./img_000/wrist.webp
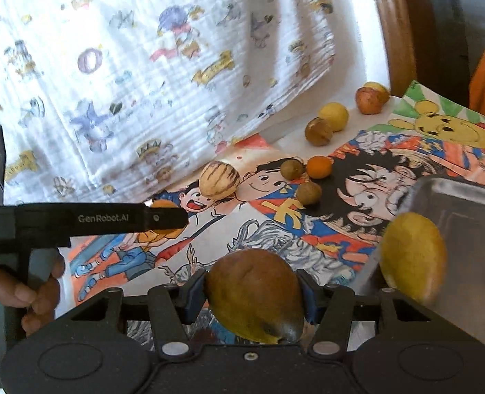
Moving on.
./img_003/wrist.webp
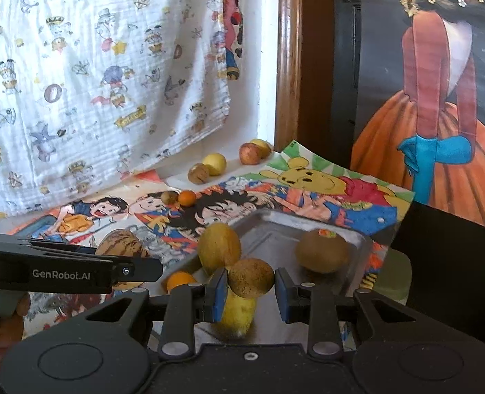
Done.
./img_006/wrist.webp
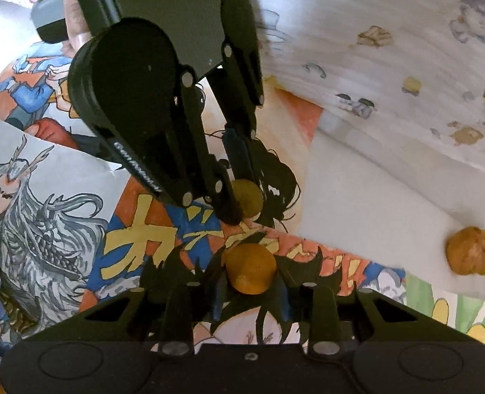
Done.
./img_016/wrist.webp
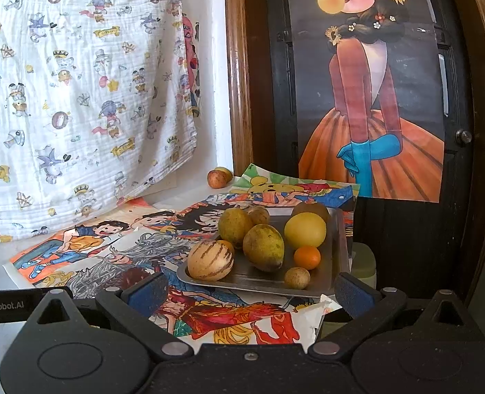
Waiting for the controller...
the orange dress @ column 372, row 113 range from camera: 83.6 centimetres
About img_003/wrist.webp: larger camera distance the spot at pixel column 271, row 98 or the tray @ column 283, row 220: the spot at pixel column 271, row 98
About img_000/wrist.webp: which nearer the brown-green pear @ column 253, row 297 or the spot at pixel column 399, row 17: the brown-green pear @ column 253, row 297
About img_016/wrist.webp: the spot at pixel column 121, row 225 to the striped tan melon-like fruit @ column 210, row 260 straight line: 32.5 centimetres
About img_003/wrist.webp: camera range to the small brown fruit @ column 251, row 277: 12.8 centimetres
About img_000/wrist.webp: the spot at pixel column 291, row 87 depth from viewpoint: 41.4 centimetres
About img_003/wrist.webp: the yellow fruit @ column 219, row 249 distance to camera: 28.2 centimetres
